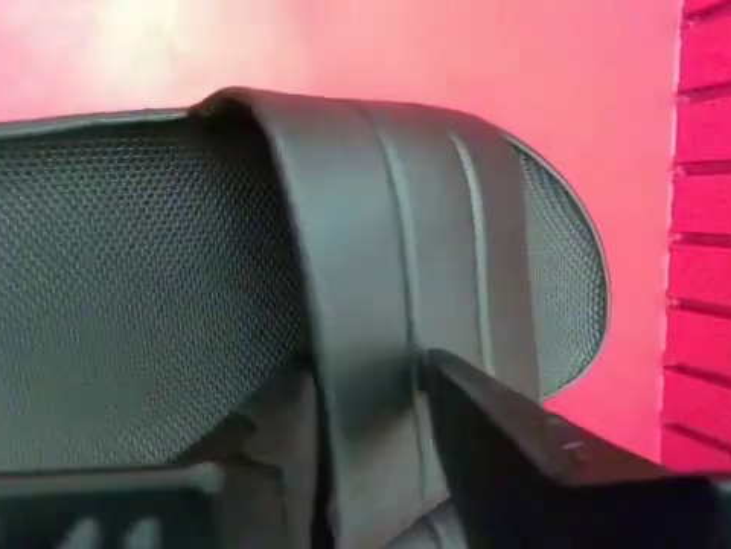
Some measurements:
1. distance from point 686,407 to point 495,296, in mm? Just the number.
172
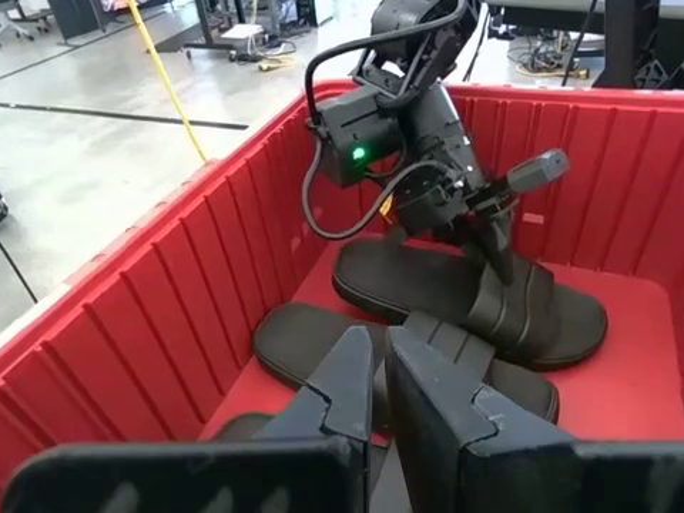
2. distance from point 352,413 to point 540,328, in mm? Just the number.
394
